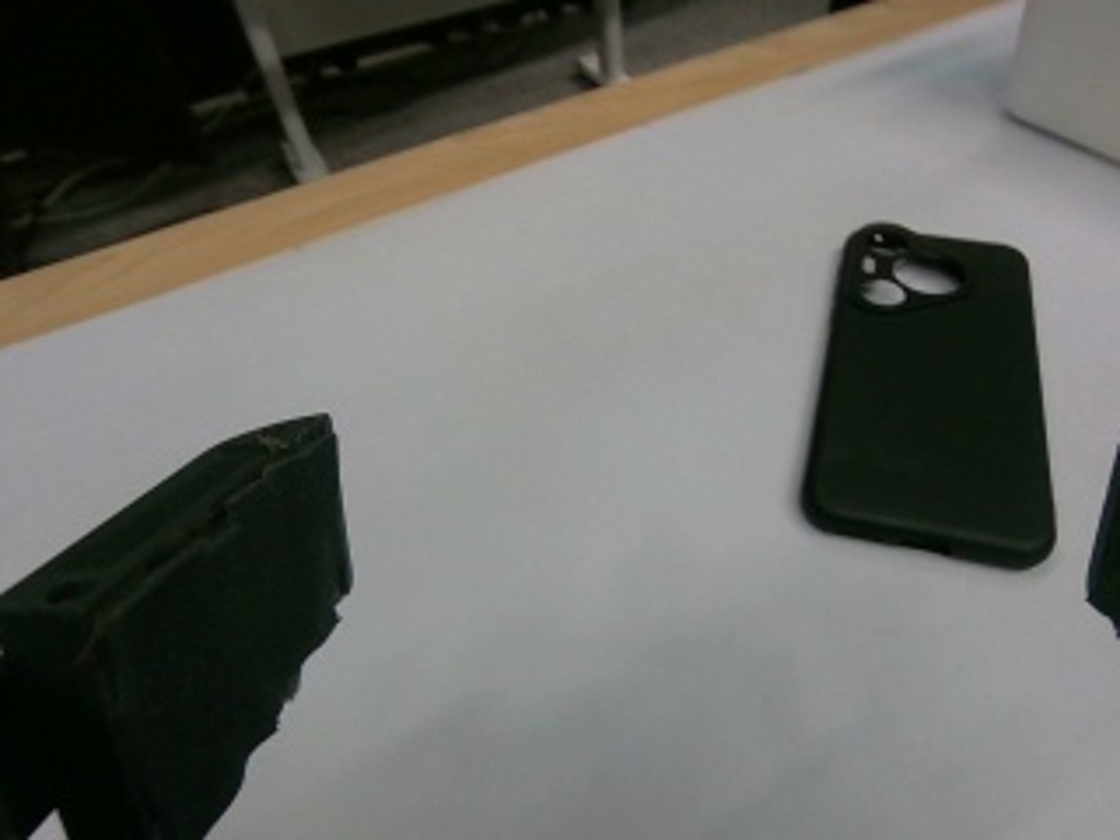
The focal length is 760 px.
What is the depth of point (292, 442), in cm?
8.1
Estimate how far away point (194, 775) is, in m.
0.064
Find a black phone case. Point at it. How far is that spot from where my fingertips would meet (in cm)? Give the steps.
Where the fingertips would meet: at (712, 471), depth ~ 11.4 cm
Black phone case: at (929, 456), depth ~ 25.1 cm
Ahead = object depth - fingertip depth = 25.1 - 11.4 = 13.7 cm
Right of the fingertips ~ 8.3 cm
Down from the fingertips ~ 0.4 cm
Straight-line distance = sqrt(ahead**2 + right**2 + down**2) = sqrt(13.7**2 + 8.3**2 + 0.4**2) = 16.0 cm
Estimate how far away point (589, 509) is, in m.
0.254
